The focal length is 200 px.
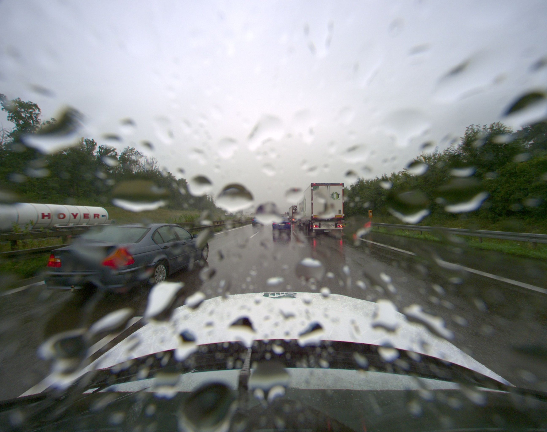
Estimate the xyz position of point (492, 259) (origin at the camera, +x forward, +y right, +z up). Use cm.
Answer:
(883, 927, -191)

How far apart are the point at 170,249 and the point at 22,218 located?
21.4m

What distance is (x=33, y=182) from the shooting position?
40507 mm

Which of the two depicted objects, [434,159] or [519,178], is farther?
[434,159]

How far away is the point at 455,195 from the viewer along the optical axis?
15.4 metres

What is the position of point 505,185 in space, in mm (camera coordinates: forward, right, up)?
(11407, 12740, 1615)

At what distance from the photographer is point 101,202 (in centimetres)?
5763

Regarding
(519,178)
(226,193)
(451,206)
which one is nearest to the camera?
(519,178)

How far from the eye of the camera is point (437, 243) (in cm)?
1149

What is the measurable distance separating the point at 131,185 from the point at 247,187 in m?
55.6

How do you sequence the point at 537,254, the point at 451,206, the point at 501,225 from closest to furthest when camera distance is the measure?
the point at 537,254
the point at 501,225
the point at 451,206

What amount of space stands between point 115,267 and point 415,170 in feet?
79.4

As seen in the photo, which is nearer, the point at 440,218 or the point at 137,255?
the point at 137,255

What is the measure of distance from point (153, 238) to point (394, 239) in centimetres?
1728

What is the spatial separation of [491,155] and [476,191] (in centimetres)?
231

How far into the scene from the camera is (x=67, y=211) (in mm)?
19157

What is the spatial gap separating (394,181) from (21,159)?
224 feet

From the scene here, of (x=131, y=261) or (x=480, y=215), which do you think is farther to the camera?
(x=480, y=215)

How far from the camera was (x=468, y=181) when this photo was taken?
14.3 m

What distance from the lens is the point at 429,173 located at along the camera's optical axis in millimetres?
18513

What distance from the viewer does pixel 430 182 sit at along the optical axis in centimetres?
1803

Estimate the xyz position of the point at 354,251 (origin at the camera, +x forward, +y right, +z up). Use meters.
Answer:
(15.48, 5.83, -2.73)

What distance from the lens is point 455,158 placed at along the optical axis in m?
15.1
